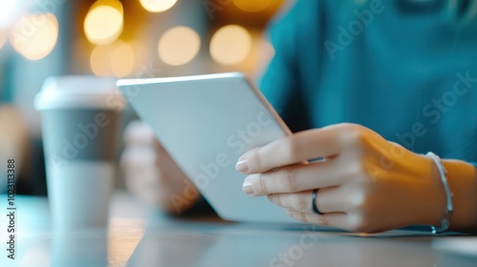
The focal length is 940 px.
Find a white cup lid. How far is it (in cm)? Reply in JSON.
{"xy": [79, 93], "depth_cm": 86.8}
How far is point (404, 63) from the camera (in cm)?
115.0
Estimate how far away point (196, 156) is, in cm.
89.4
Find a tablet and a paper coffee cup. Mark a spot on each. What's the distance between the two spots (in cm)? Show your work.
Tablet: pixel (211, 134), depth ~ 85.5 cm
Paper coffee cup: pixel (79, 147), depth ~ 87.6 cm
Difference in the image plane ~ 12.3 cm
Depth difference = 87.6 - 85.5 = 2.1 cm
Straight-line distance = sqrt(difference in the image plane**2 + depth difference**2) = sqrt(12.3**2 + 2.1**2) = 12.5 cm
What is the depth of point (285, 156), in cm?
80.8
